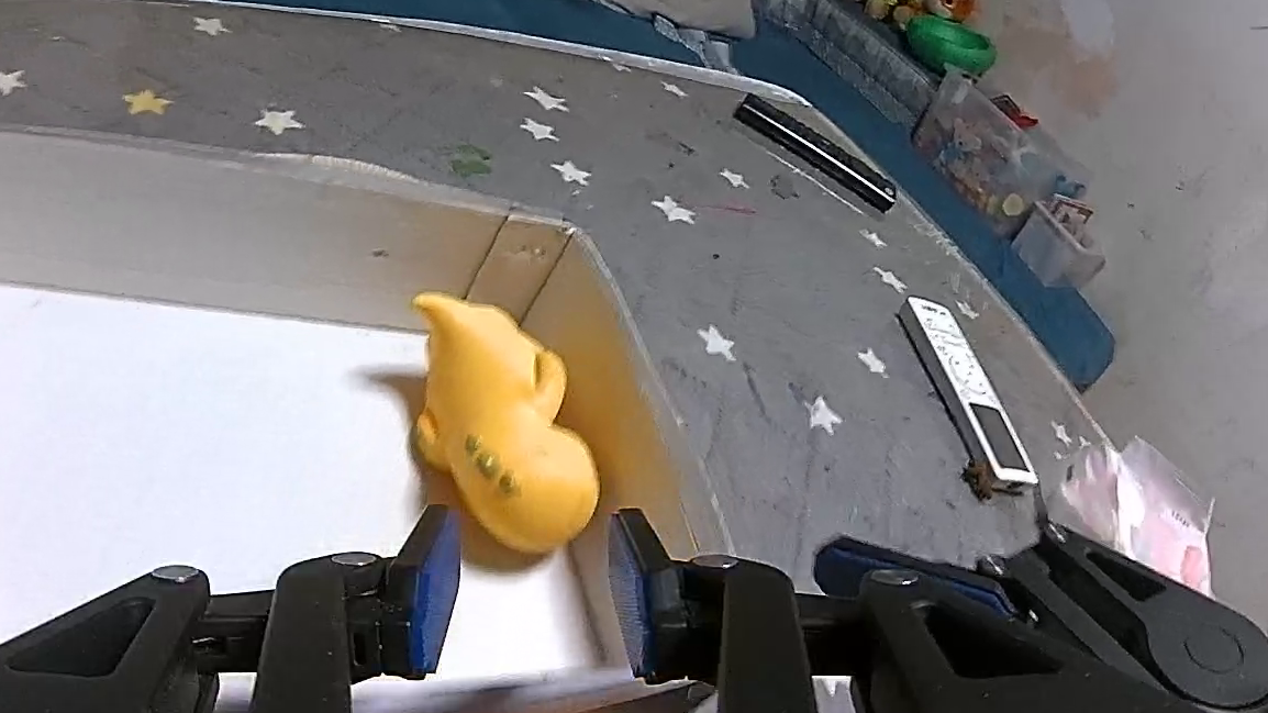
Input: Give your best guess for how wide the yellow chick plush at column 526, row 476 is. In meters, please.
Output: 0.056
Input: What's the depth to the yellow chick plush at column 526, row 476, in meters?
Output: 0.251
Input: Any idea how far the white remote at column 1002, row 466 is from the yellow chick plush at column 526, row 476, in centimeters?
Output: 33.7
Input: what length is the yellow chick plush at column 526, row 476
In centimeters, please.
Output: 9.4
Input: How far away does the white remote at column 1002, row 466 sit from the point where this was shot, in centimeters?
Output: 43.0
